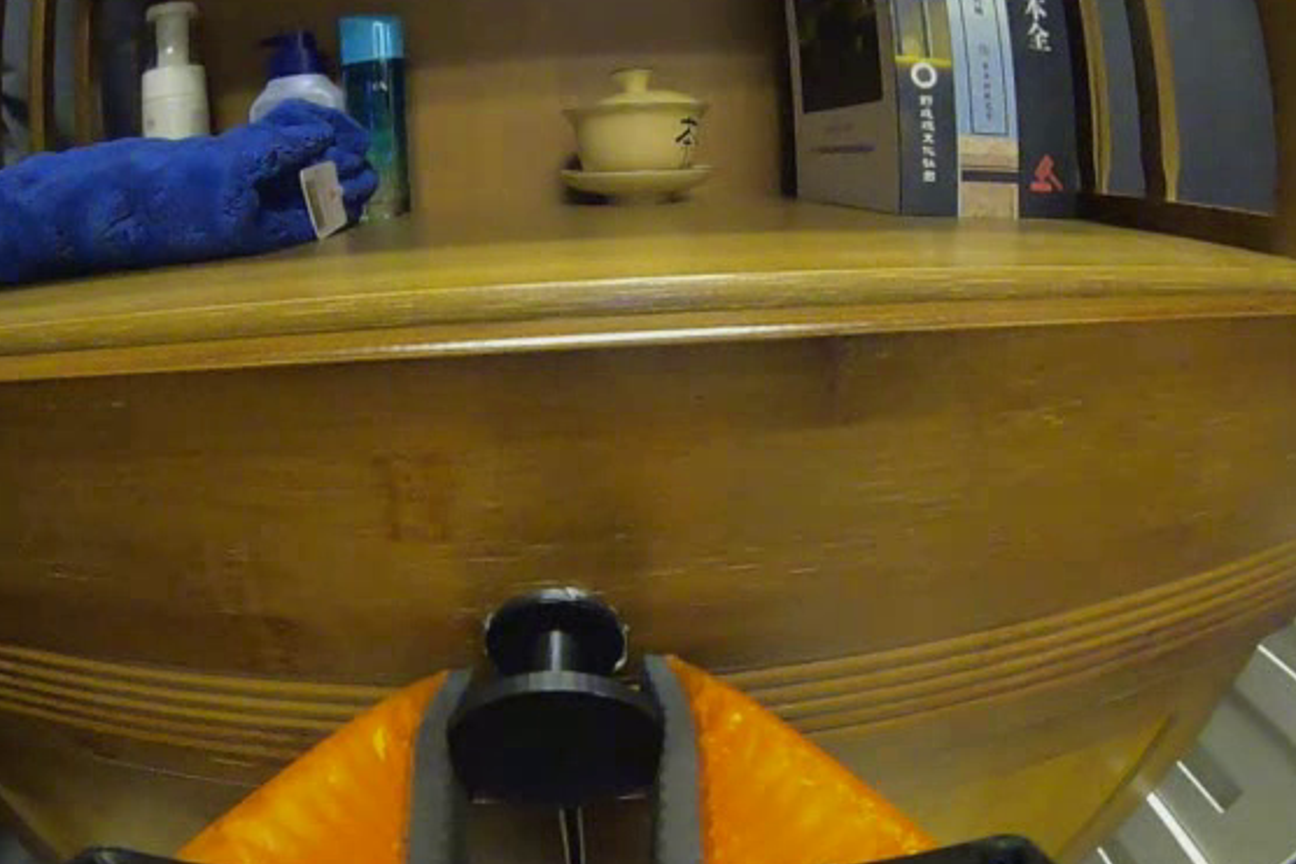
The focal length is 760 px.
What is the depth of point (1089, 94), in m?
0.28
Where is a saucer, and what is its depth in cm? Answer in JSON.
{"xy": [628, 185], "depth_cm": 40.6}
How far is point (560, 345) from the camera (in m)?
0.15
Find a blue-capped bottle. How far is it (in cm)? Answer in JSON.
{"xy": [369, 33], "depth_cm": 40.6}
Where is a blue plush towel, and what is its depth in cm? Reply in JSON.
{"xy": [141, 201], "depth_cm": 25.0}
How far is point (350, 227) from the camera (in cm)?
38.3
